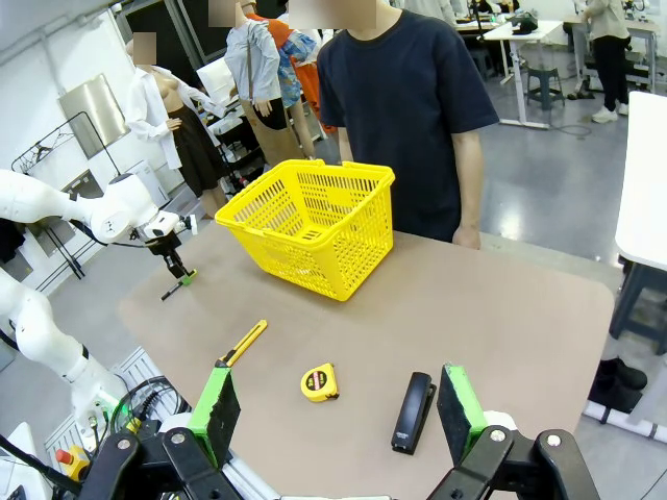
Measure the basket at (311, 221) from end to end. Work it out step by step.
True size ≈ 37.7 cm
Opposite edges: (218, 223), (392, 234)
Apparent size = √((392 − 218)² + (234 − 223)²) = 174 px
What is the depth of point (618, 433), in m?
1.025
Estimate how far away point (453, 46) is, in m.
0.667
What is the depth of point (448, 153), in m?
0.842
